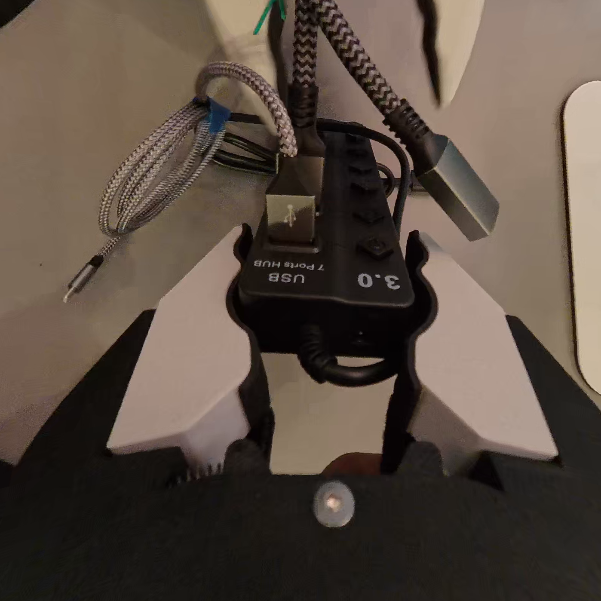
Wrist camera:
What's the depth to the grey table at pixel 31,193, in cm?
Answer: 22.6 centimetres
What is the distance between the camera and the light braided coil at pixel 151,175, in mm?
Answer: 148 millimetres
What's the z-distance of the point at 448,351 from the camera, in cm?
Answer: 7.8 centimetres
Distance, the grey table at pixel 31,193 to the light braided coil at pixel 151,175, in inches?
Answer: 5.1 inches
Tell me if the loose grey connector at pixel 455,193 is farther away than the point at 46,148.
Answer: nope
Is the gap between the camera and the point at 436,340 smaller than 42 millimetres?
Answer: nope
